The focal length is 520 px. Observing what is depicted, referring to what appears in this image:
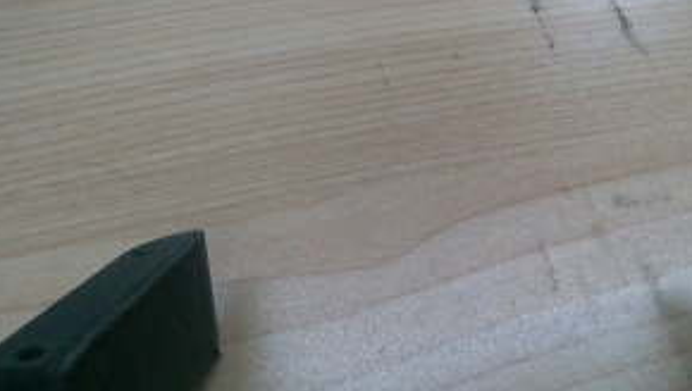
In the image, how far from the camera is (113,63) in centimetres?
13.9

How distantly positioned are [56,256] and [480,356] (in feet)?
0.292

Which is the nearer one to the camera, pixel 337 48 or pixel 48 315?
pixel 48 315

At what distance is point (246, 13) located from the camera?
143 mm

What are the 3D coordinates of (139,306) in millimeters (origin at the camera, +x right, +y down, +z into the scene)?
(-26, 14, 69)

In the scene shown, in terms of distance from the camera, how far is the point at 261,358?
98 millimetres

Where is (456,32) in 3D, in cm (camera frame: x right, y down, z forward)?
(2.9, -4.2, 13.2)

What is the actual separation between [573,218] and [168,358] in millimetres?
80

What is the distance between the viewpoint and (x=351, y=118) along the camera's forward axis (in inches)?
4.84

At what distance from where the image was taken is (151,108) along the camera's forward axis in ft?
0.430

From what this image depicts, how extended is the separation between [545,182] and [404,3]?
63 millimetres

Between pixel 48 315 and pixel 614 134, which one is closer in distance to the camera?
pixel 48 315

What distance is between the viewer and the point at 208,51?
0.453 ft

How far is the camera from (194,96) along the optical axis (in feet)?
0.430

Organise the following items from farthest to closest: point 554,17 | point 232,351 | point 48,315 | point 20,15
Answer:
1. point 20,15
2. point 554,17
3. point 232,351
4. point 48,315

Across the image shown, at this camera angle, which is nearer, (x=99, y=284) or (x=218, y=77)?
(x=99, y=284)

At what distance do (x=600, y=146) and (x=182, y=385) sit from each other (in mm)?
96

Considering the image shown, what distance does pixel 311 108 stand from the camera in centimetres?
12.6

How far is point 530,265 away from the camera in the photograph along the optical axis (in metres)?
0.100

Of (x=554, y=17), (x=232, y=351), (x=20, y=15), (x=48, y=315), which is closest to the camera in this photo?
(x=48, y=315)

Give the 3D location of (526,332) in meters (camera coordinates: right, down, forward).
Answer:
(0.034, 0.026, 0.094)

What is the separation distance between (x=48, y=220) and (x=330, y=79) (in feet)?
0.227

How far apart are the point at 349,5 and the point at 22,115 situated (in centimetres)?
8.4
